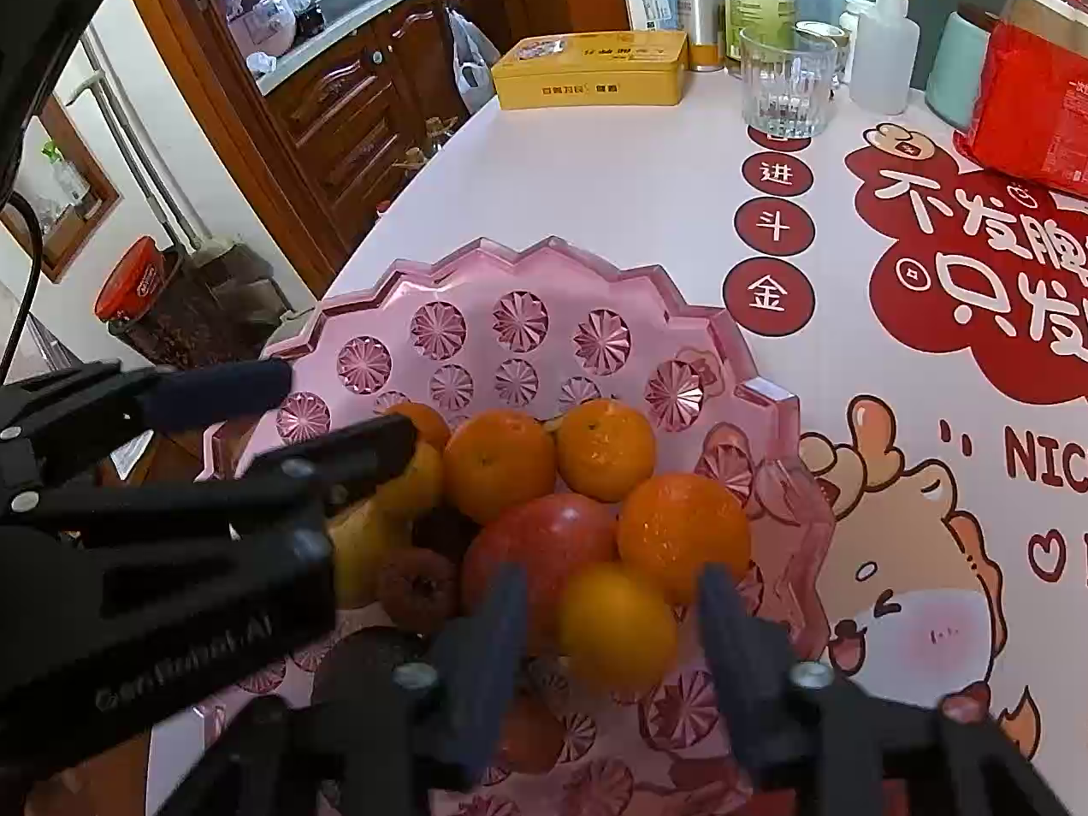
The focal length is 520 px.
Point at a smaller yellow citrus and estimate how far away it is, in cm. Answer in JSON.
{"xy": [616, 625], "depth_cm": 14.5}
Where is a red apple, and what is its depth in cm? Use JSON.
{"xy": [541, 544], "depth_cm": 16.6}
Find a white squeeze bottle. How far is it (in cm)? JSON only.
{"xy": [884, 52], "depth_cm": 34.1}
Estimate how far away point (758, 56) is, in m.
0.325
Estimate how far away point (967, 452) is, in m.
0.230
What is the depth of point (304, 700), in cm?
17.6
